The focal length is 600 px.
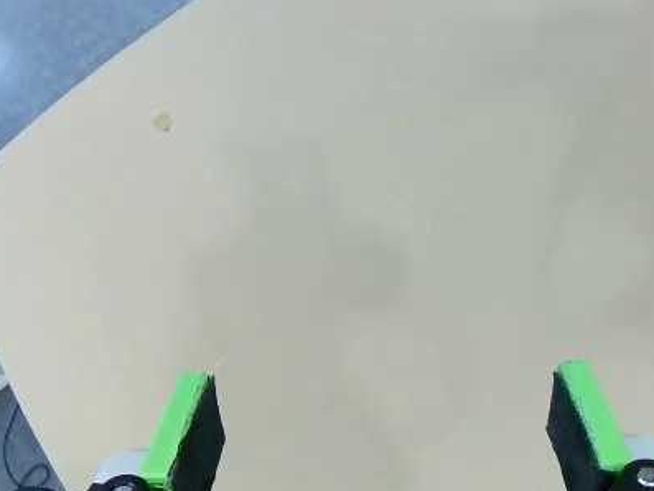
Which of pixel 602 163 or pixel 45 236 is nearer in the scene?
pixel 602 163

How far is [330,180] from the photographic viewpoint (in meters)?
0.492

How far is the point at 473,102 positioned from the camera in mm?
488

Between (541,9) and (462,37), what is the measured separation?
8.3cm

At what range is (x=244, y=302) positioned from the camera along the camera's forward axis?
47.9cm

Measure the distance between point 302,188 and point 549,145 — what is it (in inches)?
8.25

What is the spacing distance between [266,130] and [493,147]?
194mm

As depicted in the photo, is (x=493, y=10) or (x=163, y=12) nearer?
(x=493, y=10)

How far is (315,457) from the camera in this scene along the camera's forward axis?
17.41 inches

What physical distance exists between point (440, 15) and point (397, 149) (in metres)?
0.139

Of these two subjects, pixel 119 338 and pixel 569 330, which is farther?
pixel 119 338

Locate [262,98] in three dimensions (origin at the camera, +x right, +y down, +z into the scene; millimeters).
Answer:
(-58, -130, 519)

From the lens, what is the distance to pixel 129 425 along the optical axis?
18.53 inches

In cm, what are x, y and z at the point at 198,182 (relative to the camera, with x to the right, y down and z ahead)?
(-11.2, -5.4, 50.9)

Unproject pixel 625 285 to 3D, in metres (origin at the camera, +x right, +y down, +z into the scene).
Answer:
(0.235, 0.034, 0.434)

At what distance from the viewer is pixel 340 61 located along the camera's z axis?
1.693 ft

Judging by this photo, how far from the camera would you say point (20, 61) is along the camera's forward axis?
1.700 metres

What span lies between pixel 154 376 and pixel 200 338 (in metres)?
0.052

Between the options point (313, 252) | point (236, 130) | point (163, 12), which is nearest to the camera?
point (313, 252)

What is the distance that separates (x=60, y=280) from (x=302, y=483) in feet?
0.910

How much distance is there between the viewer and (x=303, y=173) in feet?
1.627

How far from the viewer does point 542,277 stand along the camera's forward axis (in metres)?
0.446

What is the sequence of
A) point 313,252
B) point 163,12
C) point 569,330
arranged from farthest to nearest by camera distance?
1. point 163,12
2. point 313,252
3. point 569,330
